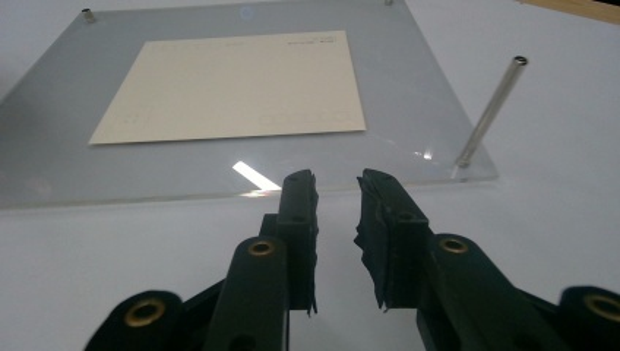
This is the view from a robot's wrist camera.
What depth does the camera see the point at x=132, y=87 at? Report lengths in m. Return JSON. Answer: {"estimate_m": 0.250}
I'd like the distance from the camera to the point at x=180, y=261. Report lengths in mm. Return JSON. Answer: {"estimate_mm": 157}
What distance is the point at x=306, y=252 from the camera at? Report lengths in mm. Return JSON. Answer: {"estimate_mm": 73}
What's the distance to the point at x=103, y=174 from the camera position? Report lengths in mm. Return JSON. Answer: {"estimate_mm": 195}
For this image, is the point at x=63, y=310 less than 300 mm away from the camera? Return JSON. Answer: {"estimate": true}
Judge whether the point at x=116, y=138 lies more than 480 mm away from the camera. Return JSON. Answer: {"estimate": false}
